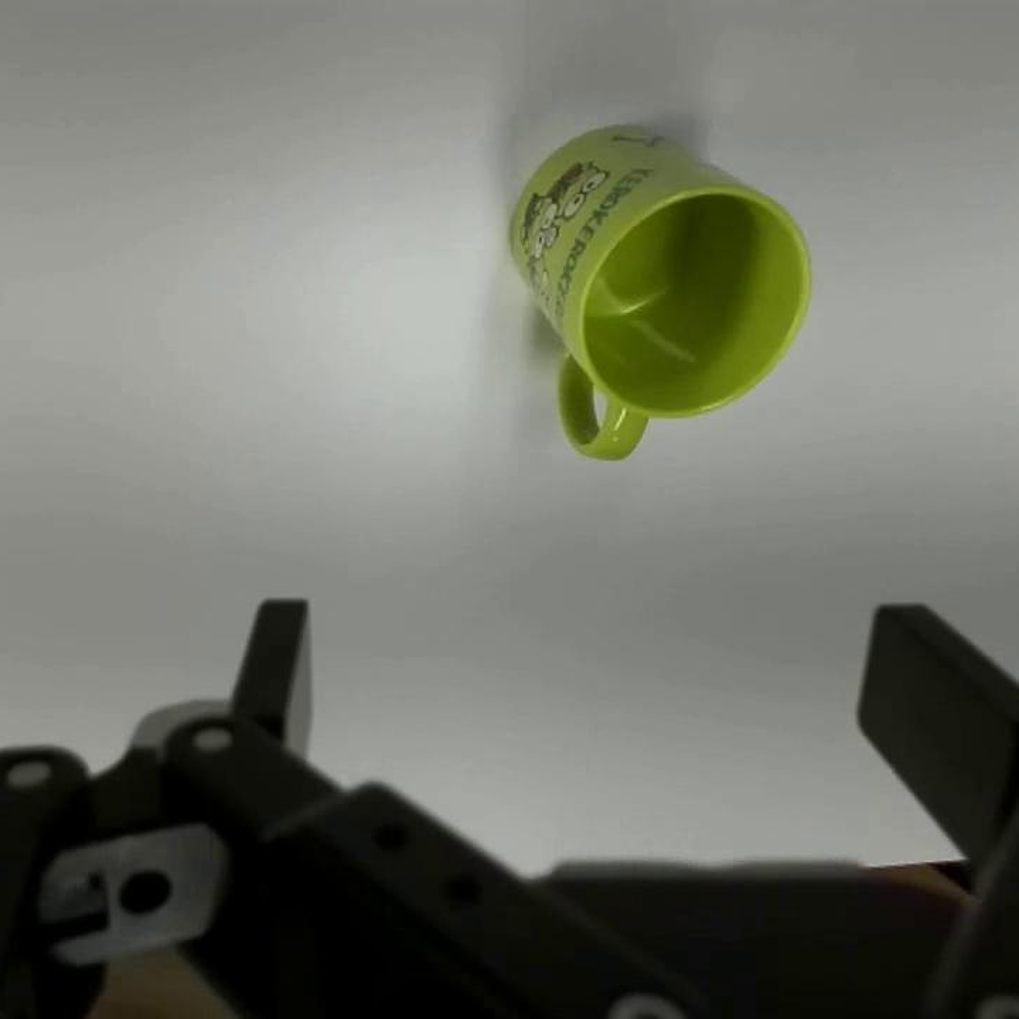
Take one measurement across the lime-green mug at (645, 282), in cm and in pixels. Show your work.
Actual size ≈ 9.1 cm
Opposite edges: (544, 313), (801, 237)
Size in the image = sqrt((801 - 544)^2 + (313 - 237)^2) = 268 px
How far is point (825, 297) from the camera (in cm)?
48.2
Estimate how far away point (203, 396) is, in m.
0.458
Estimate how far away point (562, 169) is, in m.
0.405
